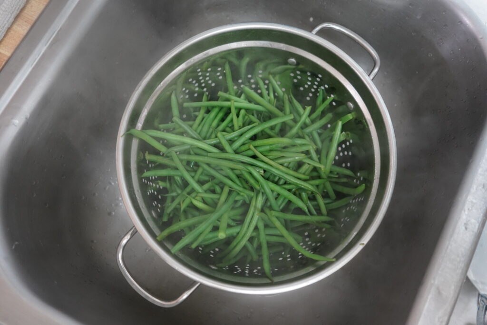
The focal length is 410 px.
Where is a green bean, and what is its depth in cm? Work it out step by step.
Pixel: (267, 168)
Edge pixels: (208, 154), (316, 189)
Apparent span = √((316 - 208)² + (189 - 154)²) = 114 px
Physical span ≈ 11.3 cm
Depth = focal length × physical span / apparent span = 410 × 11.3 / 114 = 40.6 cm
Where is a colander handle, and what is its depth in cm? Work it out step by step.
Pixel: (137, 285)
Edge pixels: (117, 249), (176, 305)
Apparent span = √((176 - 117)² + (305 - 249)²) = 81 px
Physical span ≈ 7.7 cm
Depth = focal length × physical span / apparent span = 410 × 7.7 / 81 = 39.0 cm
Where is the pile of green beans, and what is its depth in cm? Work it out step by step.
Pixel: (248, 169)
Edge pixels: (142, 177), (351, 171)
Apparent span = √((351 - 142)² + (177 - 171)²) = 209 px
Physical span ≈ 21.2 cm
Depth = focal length × physical span / apparent span = 410 × 21.2 / 209 = 41.6 cm
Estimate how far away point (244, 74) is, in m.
0.443
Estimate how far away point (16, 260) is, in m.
0.372
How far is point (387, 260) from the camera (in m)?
0.430
